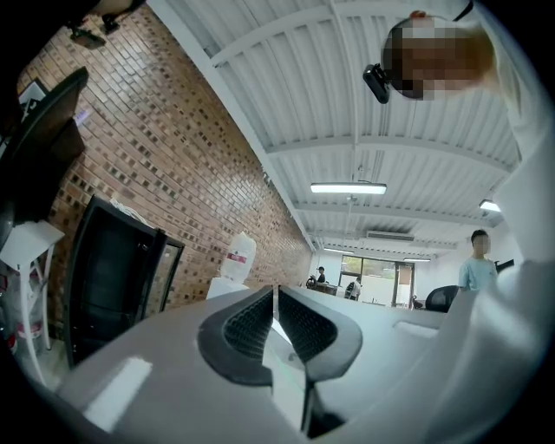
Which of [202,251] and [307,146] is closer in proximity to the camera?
[202,251]

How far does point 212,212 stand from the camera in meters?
1.231

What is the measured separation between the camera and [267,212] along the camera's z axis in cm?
216.4

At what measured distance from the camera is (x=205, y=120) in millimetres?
982

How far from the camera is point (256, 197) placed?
6.114 feet

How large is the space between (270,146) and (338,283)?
5.089 m

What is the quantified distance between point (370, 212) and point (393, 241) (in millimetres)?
1524

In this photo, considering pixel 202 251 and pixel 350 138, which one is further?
pixel 350 138

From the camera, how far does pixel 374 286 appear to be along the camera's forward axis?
409.8 cm

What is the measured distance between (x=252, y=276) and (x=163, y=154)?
1861 millimetres

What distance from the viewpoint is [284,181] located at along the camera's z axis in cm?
287.2

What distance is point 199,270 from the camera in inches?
43.82

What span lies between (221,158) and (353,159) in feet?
5.960

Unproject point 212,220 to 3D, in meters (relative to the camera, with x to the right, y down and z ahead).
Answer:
(-0.648, 0.003, 1.228)

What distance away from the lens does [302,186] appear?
2874mm

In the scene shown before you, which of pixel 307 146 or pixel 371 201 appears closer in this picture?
pixel 307 146

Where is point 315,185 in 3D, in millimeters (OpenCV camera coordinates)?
(625, -580, 2060)

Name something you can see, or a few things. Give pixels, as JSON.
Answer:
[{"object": "fridge", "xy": [113, 278]}]
